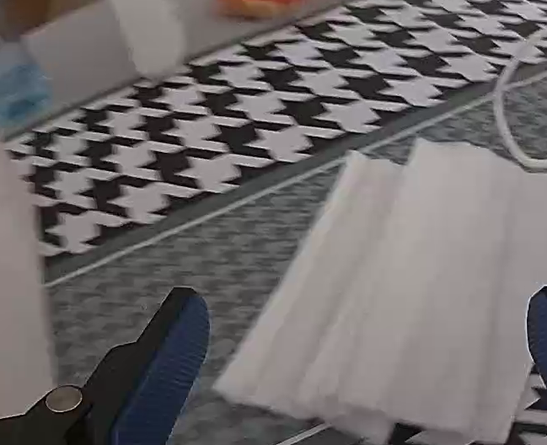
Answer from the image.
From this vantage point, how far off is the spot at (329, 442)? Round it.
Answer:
The spot at (329, 442) sits about 15 centimeters away.
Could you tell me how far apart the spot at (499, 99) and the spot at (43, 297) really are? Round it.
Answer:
About 23 centimeters, straight-line.
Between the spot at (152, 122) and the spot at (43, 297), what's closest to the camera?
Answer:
The spot at (43, 297) is closer to the camera.
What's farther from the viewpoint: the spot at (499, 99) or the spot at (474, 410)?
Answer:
It would be the spot at (499, 99).
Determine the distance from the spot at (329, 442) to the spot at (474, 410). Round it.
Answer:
Roughly 5 centimeters in a straight line.
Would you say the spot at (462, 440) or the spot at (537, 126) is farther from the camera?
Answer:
I think the spot at (537, 126).
